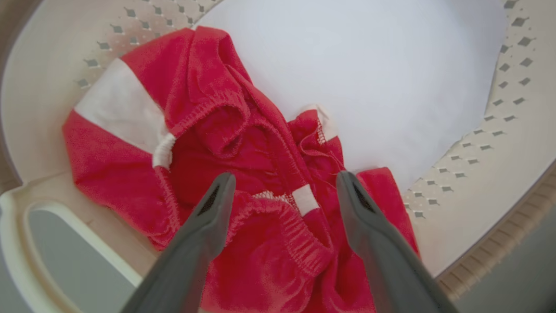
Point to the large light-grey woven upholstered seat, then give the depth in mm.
I can't find the large light-grey woven upholstered seat in this picture.
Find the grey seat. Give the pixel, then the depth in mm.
This image doesn't seem to have a grey seat in it.
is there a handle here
yes
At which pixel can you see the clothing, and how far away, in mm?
(x=217, y=137), 152mm
